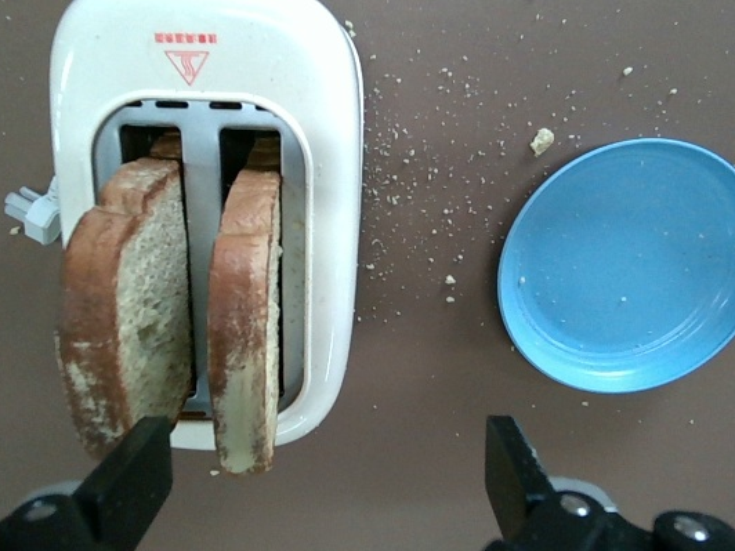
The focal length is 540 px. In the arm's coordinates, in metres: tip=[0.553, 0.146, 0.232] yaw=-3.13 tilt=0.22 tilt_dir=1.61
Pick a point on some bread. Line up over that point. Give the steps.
Bread: pixel (243, 271)
Where the gripper would land: (339, 307)
Offset right in the picture ≈ -0.025 m
Offset up in the picture ≈ 0.044 m
Picture right, in the arm's axes = (cos(yaw), sin(yaw)) = (cos(-3.13), sin(-3.13)) = (-1.000, -0.012)
Picture up, in the arm's axes = (-sin(yaw), cos(yaw)) = (0.012, -1.000)
Move = offset right · picture right + offset up · picture up = -0.025 · (-1.000, -0.012) + 0.044 · (0.012, -1.000) = (0.026, -0.044) m
New position = tip + move = (0.553, 0.146) + (0.026, -0.044) = (0.579, 0.102) m
Length of the move = √(0.026² + (-0.044)²) = 0.051 m
Lined up to begin with (within 0.02 m)? 0.051 ≥ 0.02, so no
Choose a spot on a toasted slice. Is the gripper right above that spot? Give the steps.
Toasted slice: pixel (125, 340)
Where the gripper would land: (339, 307)
Offset right in the picture ≈ -0.068 m
Offset up in the picture ≈ 0.021 m (measured in the arm's xy plane; from this camera angle, the point appears below the landing spot)
Picture right, in the arm's axes = (cos(yaw), sin(yaw)) = (cos(-3.13), sin(-3.13)) = (-1.000, -0.012)
Picture up, in the arm's axes = (-sin(yaw), cos(yaw)) = (0.012, -1.000)
Move = offset right · picture right + offset up · picture up = -0.068 · (-1.000, -0.012) + 0.021 · (0.012, -1.000) = (0.068, -0.020) m
New position = tip + move = (0.553, 0.146) + (0.068, -0.020) = (0.621, 0.126) m
Length of the move = √(0.068² + (-0.020)²) = 0.071 m
Lined up (within 0.02 m)? 0.071 ≥ 0.02, so no
